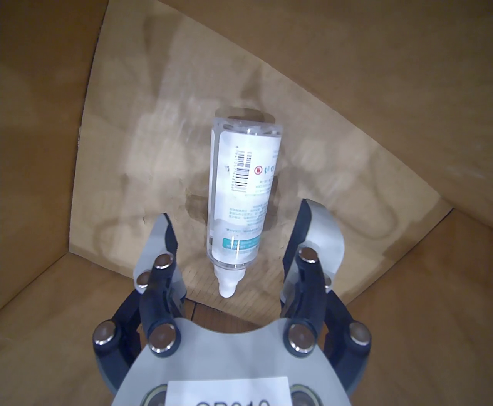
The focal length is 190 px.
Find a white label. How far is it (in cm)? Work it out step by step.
Location: (262, 391)
Edges: (166, 391), (289, 391)
Apparent span = 289 - 166 = 123 px
Physical span ≈ 3.2 cm
Distance = focal length · physical span / apparent span = 190 · 3.2 / 123 = 4.9 cm
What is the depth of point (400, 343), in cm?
14.4
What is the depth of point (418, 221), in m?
0.158
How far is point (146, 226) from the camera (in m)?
0.161
